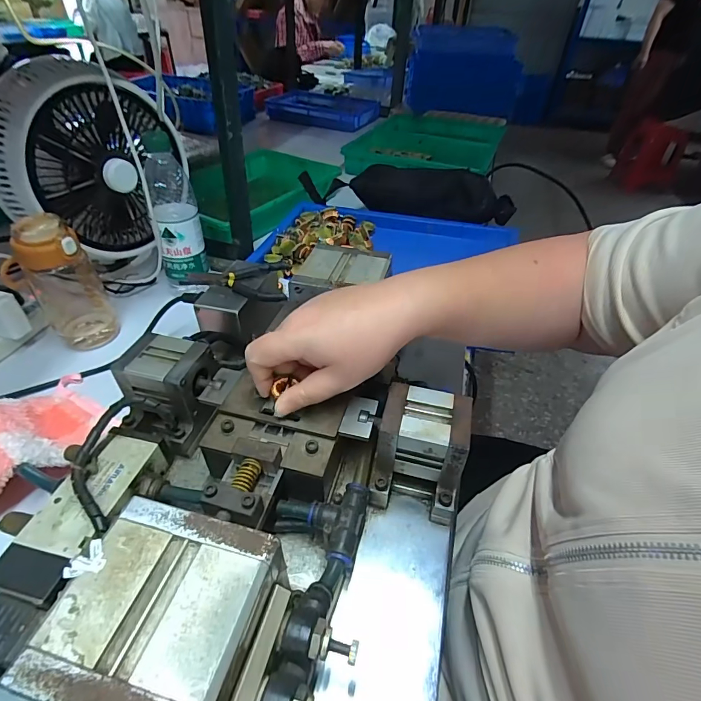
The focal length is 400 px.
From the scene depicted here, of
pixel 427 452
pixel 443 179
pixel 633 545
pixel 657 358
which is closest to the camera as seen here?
pixel 633 545

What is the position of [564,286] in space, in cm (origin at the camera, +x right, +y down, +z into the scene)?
(18.2, -5.4, 34.3)

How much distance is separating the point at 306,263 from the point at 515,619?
36.3 cm

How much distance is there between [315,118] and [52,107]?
1049 mm

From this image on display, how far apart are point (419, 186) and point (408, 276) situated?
0.528 m

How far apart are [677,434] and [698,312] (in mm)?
89

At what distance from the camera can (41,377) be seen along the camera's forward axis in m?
0.526

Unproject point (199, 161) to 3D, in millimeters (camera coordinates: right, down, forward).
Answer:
(-314, -393, 836)

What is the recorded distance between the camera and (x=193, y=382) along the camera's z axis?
34.5 cm

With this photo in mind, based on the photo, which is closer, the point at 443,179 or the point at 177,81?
the point at 443,179

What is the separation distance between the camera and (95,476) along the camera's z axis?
311 mm

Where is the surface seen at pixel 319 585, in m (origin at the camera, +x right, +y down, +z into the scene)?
(-0.019, 0.148, 0.253)

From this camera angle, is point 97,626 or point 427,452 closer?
point 97,626

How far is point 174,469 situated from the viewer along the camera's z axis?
1.172 feet

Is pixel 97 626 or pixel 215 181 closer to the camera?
pixel 97 626

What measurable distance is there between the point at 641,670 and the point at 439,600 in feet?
0.466

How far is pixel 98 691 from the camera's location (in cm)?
17.1

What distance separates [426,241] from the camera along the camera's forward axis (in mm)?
779

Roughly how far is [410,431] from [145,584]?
182 millimetres

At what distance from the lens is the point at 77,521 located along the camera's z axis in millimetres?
285

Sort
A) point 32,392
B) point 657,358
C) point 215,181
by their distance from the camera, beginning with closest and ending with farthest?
1. point 657,358
2. point 32,392
3. point 215,181

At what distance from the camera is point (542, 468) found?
0.329 meters

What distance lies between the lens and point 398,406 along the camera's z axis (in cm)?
31.4
